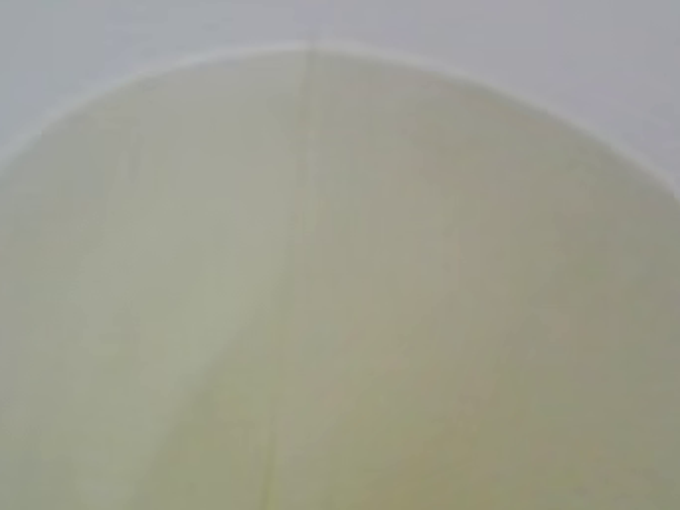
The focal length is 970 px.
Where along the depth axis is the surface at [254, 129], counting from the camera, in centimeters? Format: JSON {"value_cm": 10.7}
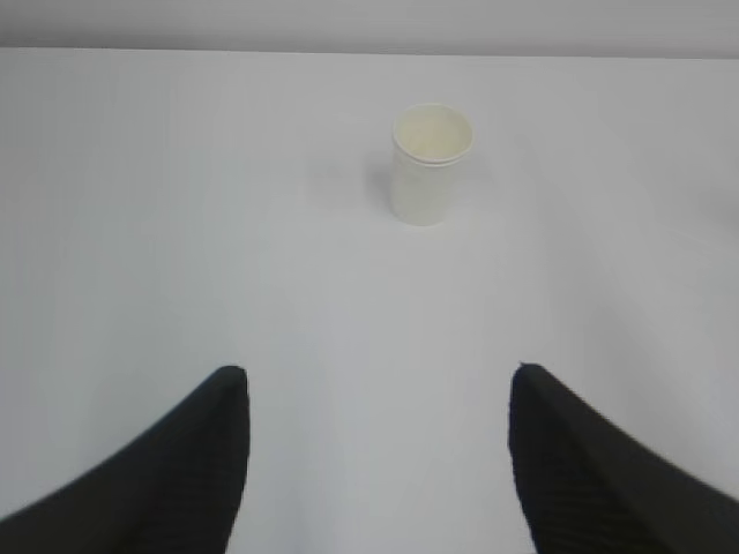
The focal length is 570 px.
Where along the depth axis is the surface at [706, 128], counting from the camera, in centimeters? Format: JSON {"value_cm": 64.9}
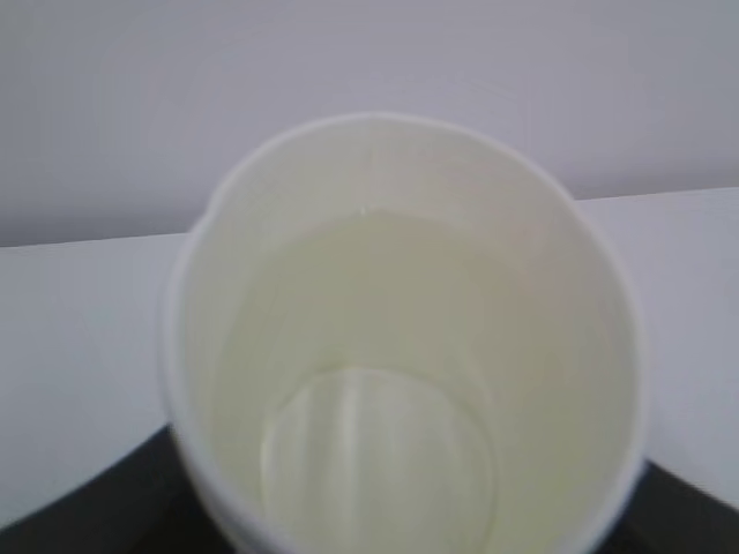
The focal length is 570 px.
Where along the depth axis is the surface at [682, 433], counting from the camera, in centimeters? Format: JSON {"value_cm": 22.8}
